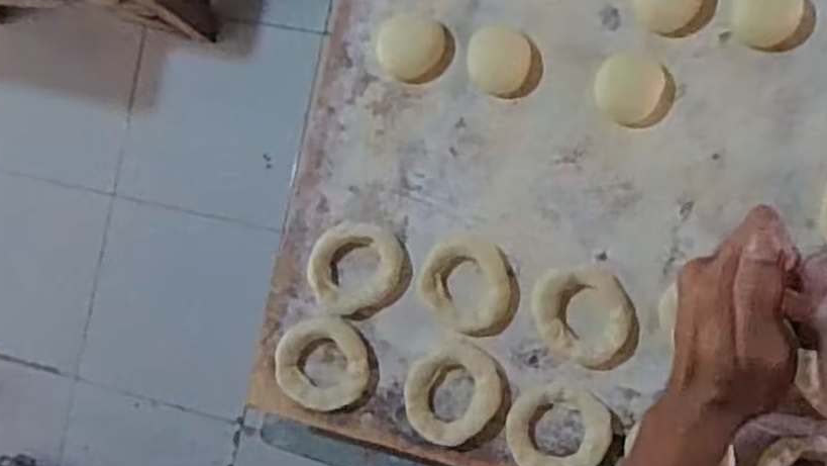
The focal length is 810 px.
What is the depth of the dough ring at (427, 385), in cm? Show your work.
Endpoints: (454, 337), (454, 448)
Real size ≈ 7.2 cm
Size in the image = 448 − 337 = 111 px
Depth = focal length × real size / size in the image = 810 × 7.2 / 111 = 52.5 cm
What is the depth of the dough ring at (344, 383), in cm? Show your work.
Endpoints: (273, 361), (371, 361)
Real size ≈ 6.7 cm
Size in the image = 371 − 273 = 98 px
Depth = focal length × real size / size in the image = 810 × 6.7 / 98 = 55.4 cm
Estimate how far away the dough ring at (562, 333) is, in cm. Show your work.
Endpoints: (533, 317), (637, 317)
Real size ≈ 6.6 cm
Size in the image = 637 − 533 = 104 px
Depth = focal length × real size / size in the image = 810 × 6.6 / 104 = 51.4 cm
